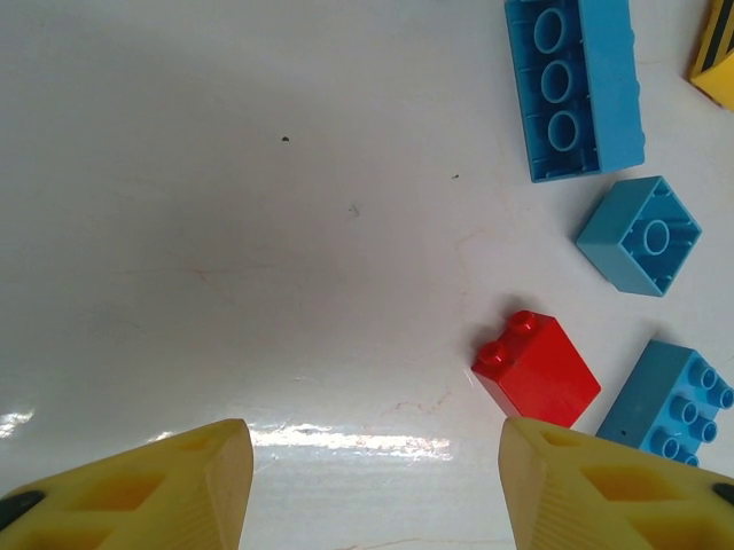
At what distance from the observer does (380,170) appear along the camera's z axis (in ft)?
0.471

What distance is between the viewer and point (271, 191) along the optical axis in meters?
0.132

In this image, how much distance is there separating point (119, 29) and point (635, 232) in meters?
0.174

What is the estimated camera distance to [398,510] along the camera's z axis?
15.7cm

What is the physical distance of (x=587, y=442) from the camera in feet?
0.253

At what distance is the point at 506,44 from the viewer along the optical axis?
0.156 m

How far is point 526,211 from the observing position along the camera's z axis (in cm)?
16.5

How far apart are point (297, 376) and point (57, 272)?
2.78 inches

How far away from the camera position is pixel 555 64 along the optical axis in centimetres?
14.2

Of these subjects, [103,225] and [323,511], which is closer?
[103,225]

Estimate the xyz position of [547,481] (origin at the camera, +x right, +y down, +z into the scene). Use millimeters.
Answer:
(28, 33, 71)

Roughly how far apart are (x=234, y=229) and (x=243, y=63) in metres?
0.047

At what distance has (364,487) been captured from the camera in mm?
151

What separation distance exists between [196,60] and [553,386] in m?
0.152

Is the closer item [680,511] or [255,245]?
[680,511]

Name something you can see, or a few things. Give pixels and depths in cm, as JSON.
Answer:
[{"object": "tabletop", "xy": [229, 229], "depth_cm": 12.9}, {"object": "red brick", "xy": [537, 367], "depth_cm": 15.4}]

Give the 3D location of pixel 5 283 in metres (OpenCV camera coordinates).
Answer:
(-0.090, 0.002, 0.110)

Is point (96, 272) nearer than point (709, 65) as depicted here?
Yes
